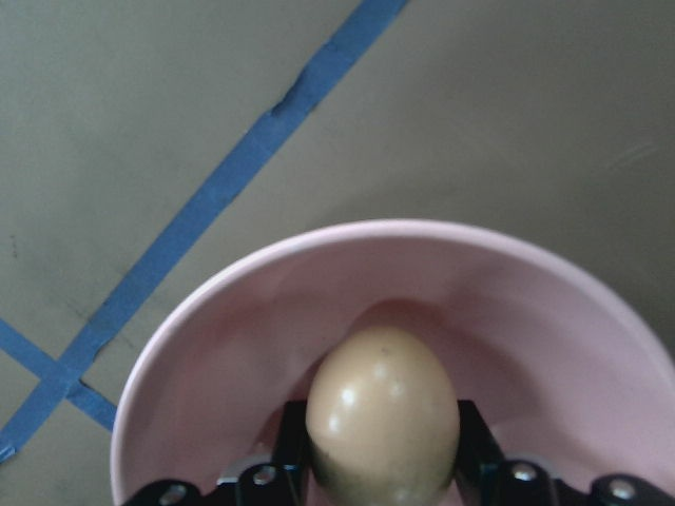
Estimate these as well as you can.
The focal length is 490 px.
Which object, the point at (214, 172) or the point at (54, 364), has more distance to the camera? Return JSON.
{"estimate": "point at (54, 364)"}
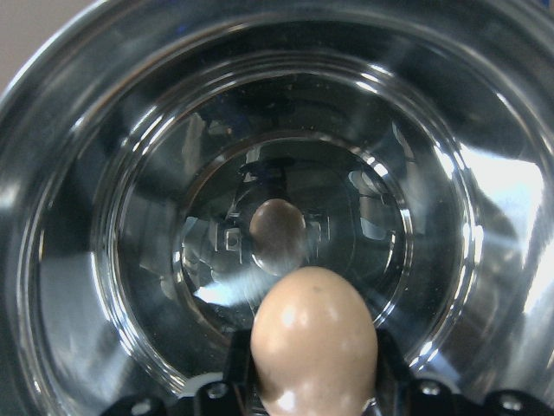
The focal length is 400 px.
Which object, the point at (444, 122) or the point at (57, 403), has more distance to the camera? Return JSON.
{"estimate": "point at (444, 122)"}
